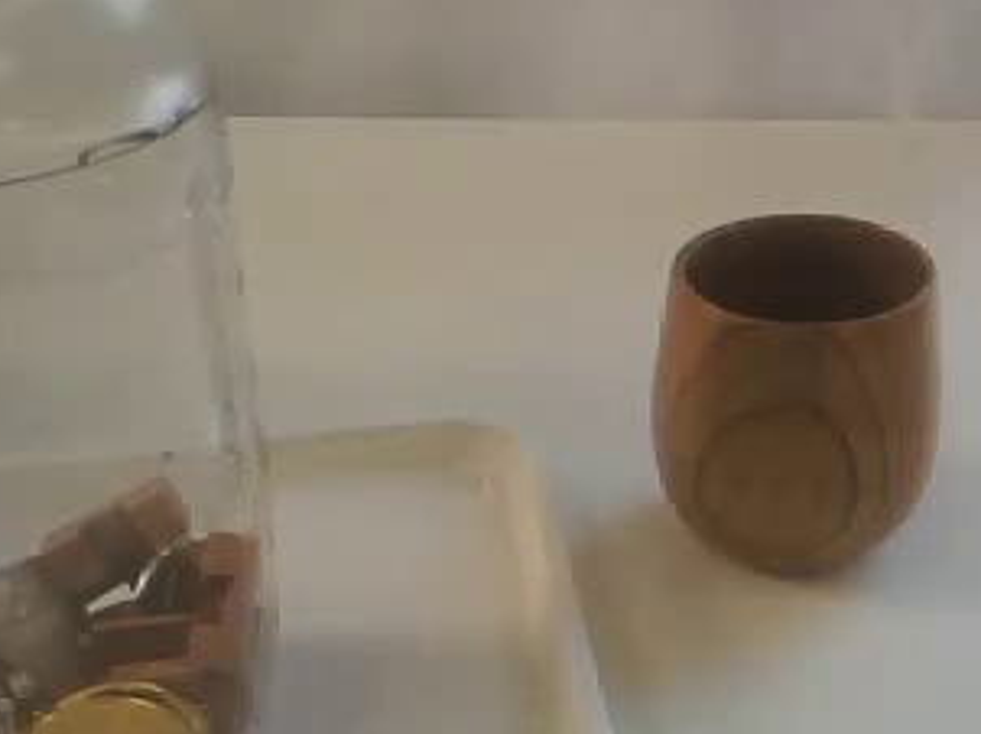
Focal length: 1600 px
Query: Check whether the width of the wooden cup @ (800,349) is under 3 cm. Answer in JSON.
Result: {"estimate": false}
